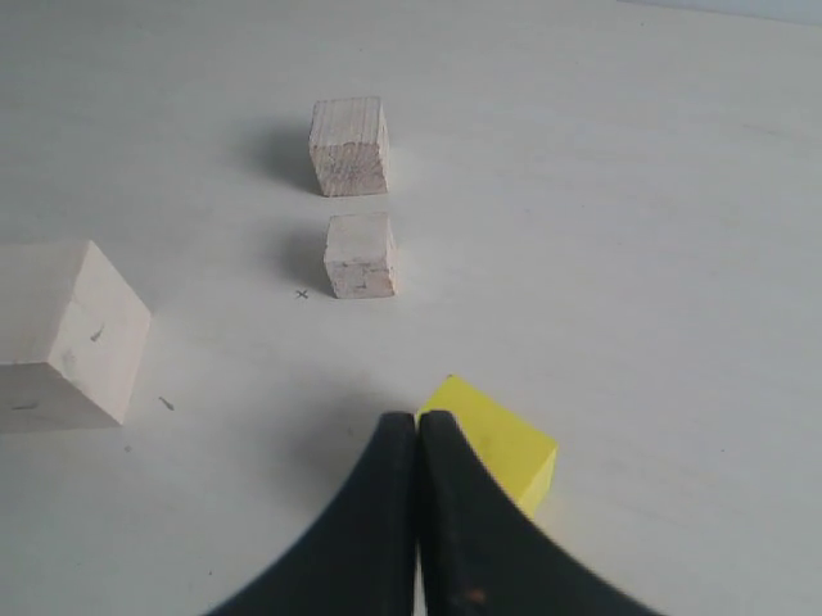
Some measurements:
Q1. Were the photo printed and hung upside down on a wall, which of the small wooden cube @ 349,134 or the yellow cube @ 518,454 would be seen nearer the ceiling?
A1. The yellow cube

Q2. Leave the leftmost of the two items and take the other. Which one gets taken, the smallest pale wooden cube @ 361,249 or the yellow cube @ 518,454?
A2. The yellow cube

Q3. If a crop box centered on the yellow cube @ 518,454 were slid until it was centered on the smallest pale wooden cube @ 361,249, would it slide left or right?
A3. Left

